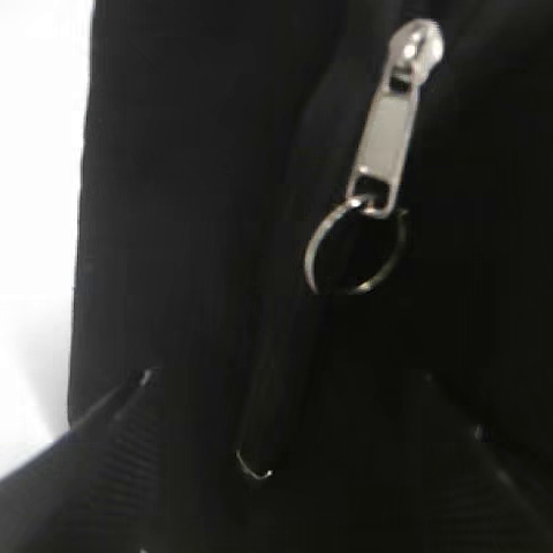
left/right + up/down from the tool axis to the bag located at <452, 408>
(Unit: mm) right by 28 / up by 14
